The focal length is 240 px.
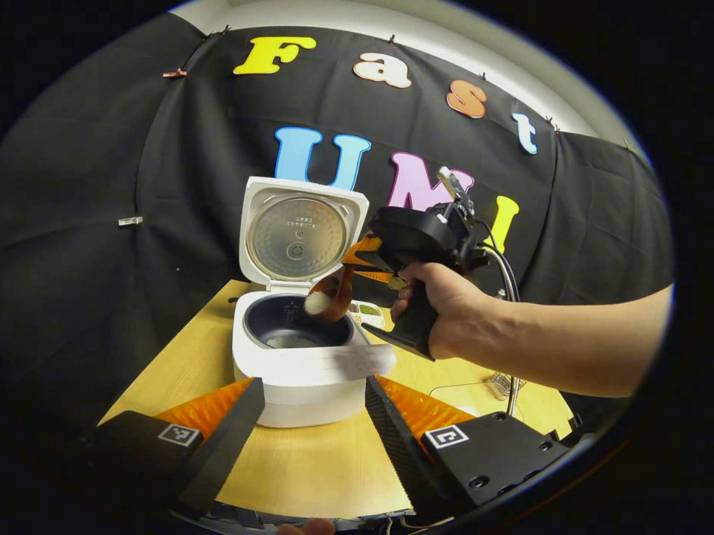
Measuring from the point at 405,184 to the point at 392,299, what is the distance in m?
0.509

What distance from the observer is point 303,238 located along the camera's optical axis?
0.456 m

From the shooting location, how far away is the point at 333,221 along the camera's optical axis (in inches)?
17.84

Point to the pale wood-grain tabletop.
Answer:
[312, 467]

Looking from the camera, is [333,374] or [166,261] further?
[166,261]

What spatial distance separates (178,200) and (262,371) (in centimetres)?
78.7

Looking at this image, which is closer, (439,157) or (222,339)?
(222,339)

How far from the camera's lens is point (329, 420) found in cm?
30.9

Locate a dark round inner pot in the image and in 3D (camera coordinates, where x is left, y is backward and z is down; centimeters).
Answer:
(294, 322), at (13.8, -50.7, 14.2)

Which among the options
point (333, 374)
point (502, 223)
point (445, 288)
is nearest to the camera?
point (445, 288)

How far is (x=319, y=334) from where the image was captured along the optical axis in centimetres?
50.0

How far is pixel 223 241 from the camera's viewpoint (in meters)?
0.742

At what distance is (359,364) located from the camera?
288mm

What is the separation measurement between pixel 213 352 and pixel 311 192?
0.432 meters

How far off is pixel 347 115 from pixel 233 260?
727 millimetres

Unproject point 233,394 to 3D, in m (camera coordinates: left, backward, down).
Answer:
(0.068, -0.105, 0.085)

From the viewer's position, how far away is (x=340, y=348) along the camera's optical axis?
30.8cm

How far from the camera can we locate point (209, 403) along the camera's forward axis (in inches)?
3.52

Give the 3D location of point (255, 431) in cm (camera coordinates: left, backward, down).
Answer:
(14.5, -26.8, 30.1)
